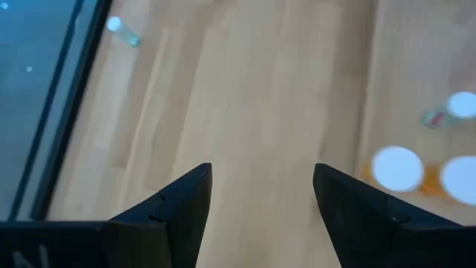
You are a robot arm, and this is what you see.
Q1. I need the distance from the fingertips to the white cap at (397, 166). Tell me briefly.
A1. About 7.8 inches from the white cap at (397, 166).

